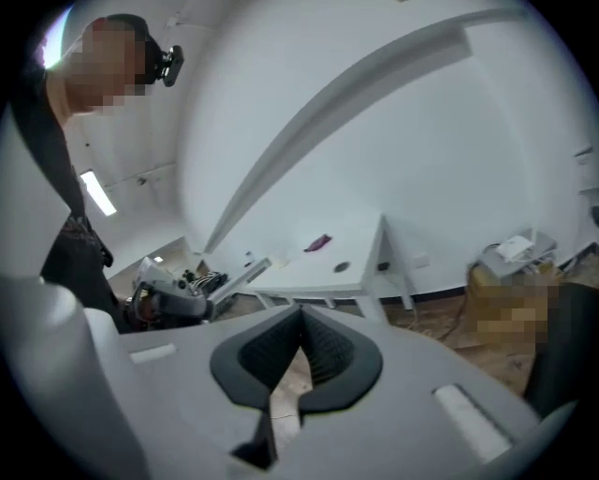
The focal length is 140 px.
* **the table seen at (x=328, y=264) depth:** 544 millimeters
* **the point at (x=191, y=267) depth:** 3743 millimeters
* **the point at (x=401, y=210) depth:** 676 millimeters
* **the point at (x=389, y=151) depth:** 580 millimeters
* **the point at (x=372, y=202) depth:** 754 millimeters
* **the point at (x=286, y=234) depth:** 1281 millimeters
